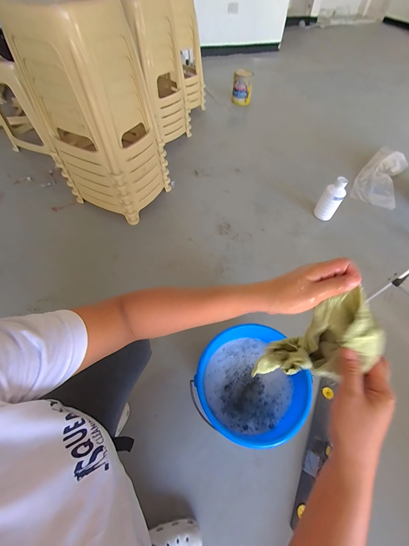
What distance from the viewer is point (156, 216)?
1161 mm

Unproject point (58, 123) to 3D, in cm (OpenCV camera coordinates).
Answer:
(-54.8, -56.9, 87.8)

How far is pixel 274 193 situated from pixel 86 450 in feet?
4.526

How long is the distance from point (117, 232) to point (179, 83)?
1000 mm

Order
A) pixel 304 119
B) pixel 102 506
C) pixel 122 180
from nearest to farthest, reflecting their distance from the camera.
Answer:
pixel 102 506 → pixel 122 180 → pixel 304 119

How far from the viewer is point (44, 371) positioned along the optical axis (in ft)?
0.753

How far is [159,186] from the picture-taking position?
1.185m

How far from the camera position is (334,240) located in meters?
1.135

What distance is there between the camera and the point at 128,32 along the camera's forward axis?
733 mm

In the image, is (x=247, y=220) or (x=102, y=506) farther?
(x=247, y=220)

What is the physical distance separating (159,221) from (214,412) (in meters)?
0.875

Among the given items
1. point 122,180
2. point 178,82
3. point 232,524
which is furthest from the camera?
point 178,82

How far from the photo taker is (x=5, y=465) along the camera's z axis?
17.9 centimetres

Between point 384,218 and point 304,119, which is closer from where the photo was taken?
point 384,218

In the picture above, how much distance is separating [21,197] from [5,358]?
1351 millimetres

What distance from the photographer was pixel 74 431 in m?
0.242

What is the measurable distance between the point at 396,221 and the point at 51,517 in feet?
5.330

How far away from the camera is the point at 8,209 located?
46.17 inches

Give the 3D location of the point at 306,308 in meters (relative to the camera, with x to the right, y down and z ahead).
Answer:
(0.118, 0.040, 0.254)

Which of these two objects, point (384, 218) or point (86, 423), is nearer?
point (86, 423)

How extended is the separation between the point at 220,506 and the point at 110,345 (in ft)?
2.013

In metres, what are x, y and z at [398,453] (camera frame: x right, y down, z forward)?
(0.615, 0.566, 0.698)

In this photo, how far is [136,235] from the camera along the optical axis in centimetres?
113.3
